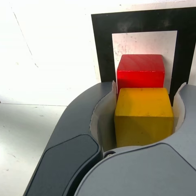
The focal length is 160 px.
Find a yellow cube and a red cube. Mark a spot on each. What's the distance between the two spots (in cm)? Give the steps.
Yellow cube: at (143, 116), depth: about 10.7 cm
Red cube: at (141, 74), depth: about 13.4 cm
Offset across the image: about 3.2 cm
Depth offset = 13.4 - 10.7 = 2.7 cm
Total distance = sqrt(offset across the image^2 + depth offset^2) = sqrt(3.2^2 + 2.7^2) = 4.2 cm
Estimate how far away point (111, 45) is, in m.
0.163
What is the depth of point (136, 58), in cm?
15.5
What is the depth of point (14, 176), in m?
0.382
